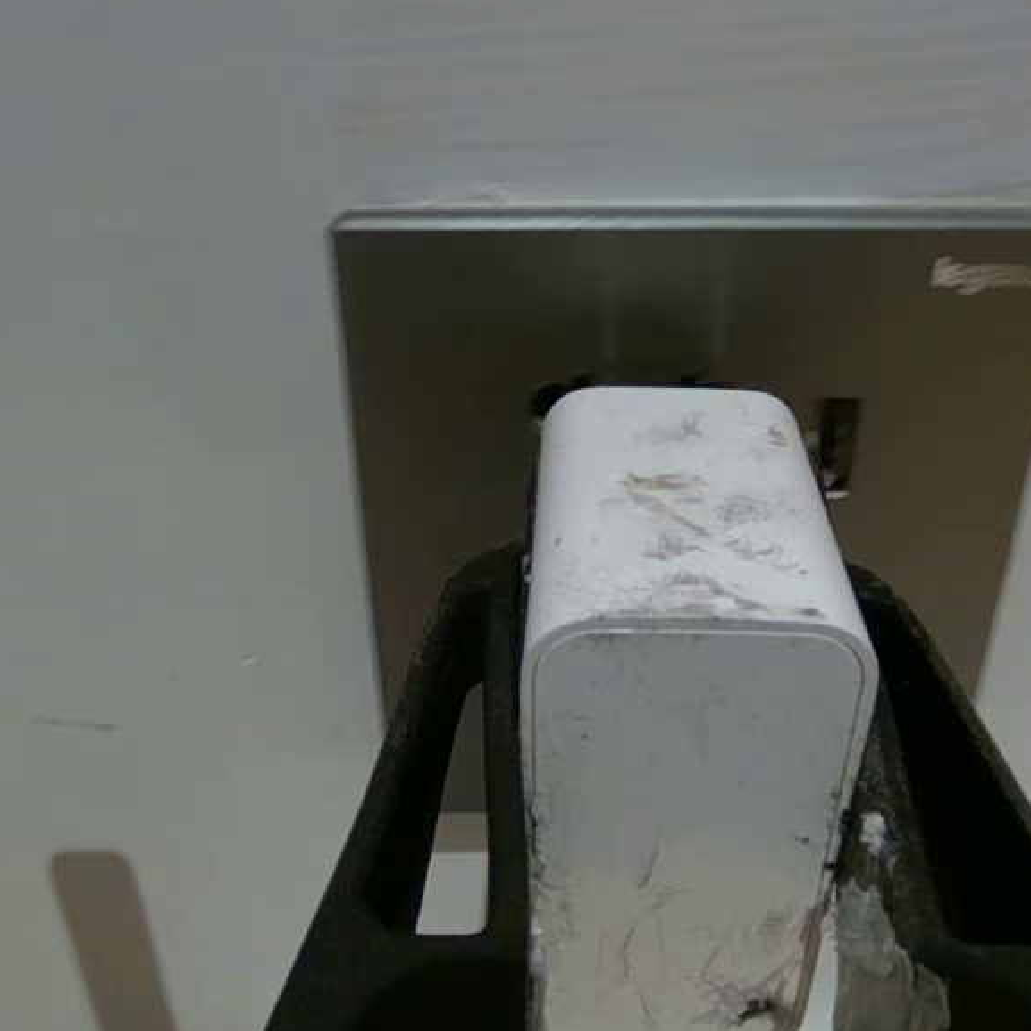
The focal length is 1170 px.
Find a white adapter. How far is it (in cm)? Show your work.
Location: (690, 731)
Endpoints: (521, 723), (869, 731)
Size in pixels = √((869 − 521)² + (731 − 723)²) = 348 px
Actual size ≈ 3.0 cm
Depth = focal length × actual size / size in pixels = 1170 × 3.0 / 348 = 10.1 cm
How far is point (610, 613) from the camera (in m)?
0.096
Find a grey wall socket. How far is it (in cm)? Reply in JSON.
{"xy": [494, 338], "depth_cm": 13.3}
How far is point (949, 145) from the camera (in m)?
0.132
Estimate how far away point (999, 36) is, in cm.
12.6
